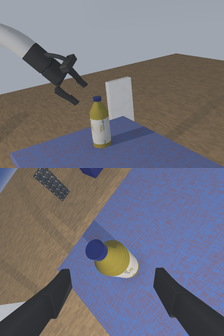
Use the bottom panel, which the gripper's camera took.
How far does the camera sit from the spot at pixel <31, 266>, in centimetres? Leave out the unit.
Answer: 191.3
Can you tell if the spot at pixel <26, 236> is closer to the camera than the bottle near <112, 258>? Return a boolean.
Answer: false
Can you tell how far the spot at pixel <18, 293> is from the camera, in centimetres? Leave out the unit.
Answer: 186.4
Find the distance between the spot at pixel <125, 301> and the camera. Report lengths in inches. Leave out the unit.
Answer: 11.8
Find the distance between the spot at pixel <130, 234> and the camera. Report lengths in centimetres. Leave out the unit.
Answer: 34.0
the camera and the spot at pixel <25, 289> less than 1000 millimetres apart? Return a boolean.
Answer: false
